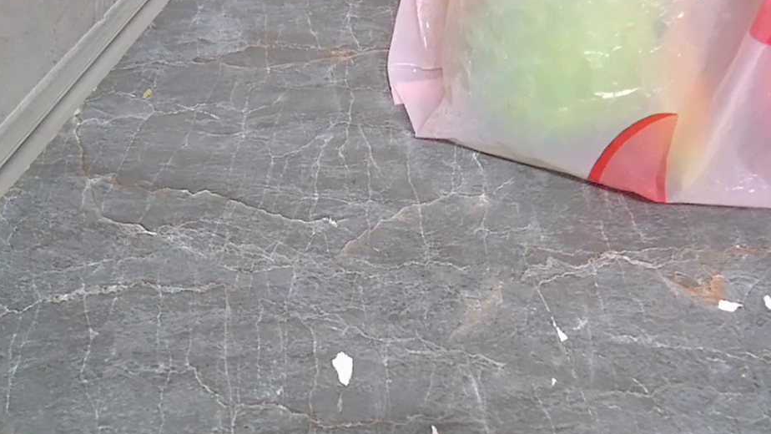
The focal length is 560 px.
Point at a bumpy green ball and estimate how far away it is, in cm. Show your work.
Position in the image: (560, 20)
Edges: (457, 35), (661, 49)
Size in pixels = sqrt((661 - 457)**2 + (49 - 35)**2) = 204 px
Real size ~ 6.6 cm
Depth = focal length * real size / size in pixels = 560 * 6.6 / 204 = 18.1 cm
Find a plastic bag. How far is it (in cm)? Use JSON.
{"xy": [743, 10], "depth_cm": 16.2}
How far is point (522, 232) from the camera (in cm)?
20.7
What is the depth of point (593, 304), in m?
0.189
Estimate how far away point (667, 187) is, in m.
0.201
